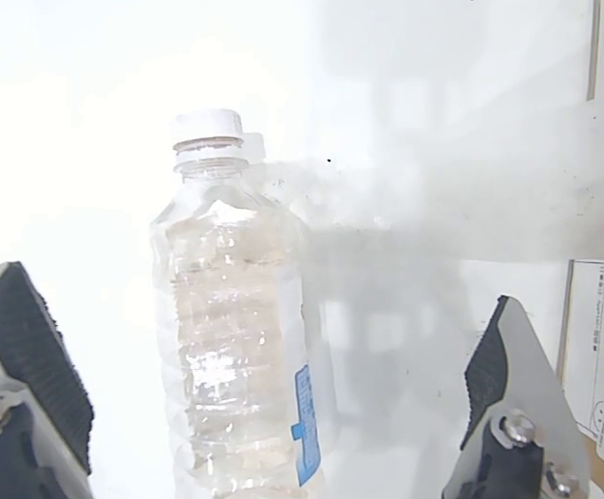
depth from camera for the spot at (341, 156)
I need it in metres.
0.223
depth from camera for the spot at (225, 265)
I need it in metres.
0.170
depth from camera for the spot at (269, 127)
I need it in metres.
0.223
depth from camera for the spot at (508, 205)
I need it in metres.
0.222
